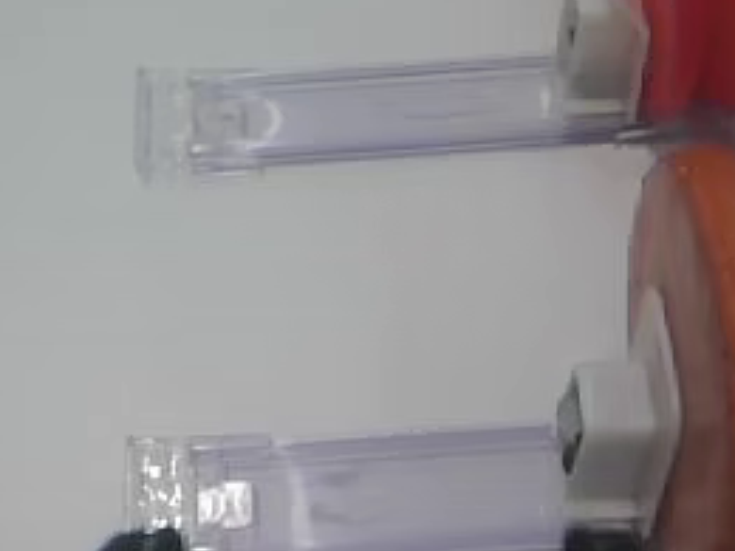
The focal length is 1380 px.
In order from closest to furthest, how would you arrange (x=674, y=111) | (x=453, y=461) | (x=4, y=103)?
(x=453, y=461) → (x=674, y=111) → (x=4, y=103)

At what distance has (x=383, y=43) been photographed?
1.419 ft

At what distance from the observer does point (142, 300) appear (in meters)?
0.379

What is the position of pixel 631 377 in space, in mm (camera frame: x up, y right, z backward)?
(-23, 60, -313)

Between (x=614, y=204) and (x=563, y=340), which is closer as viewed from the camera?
(x=563, y=340)

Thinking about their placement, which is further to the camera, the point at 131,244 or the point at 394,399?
the point at 131,244

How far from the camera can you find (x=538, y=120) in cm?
41.3

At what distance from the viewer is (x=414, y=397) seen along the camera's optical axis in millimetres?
360

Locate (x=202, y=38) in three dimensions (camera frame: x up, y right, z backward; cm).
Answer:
(7.5, -5.2, -43.5)

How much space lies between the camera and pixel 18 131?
0.416 meters

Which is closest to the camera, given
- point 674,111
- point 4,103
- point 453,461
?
point 453,461

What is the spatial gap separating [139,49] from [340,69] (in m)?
0.064

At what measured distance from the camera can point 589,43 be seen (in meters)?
0.388

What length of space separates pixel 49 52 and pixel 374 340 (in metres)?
0.148

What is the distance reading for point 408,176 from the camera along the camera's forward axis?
0.402 meters

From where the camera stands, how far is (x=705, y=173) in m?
0.280

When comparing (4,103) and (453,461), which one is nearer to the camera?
(453,461)

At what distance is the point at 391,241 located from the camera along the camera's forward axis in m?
0.389

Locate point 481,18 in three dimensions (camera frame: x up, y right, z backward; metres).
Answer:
(0.081, 0.036, -0.437)

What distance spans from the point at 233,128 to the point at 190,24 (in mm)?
47

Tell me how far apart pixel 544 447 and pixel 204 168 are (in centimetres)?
13.2

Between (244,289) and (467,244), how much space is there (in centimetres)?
6.4

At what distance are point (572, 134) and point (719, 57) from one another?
0.182ft
